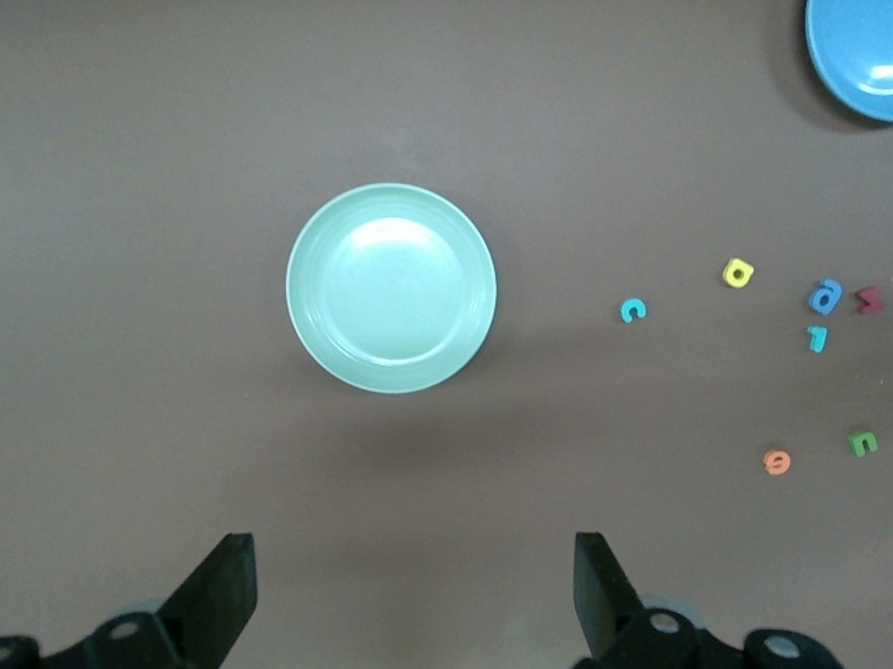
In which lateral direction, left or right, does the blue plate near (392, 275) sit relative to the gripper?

Left.

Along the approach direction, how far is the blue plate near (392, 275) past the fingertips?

37.2cm.

